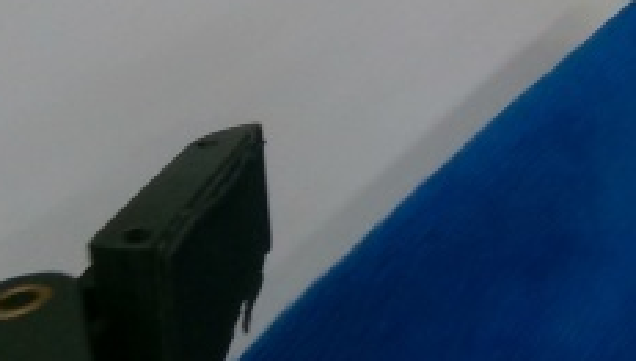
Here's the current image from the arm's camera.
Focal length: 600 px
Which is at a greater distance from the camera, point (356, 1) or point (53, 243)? Point (356, 1).
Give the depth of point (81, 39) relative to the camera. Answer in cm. Roughly 19.4 cm.
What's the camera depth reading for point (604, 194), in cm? Roughly 15.5 cm.
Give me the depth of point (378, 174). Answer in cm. Roughly 16.7 cm.
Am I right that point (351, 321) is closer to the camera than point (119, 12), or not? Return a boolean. True
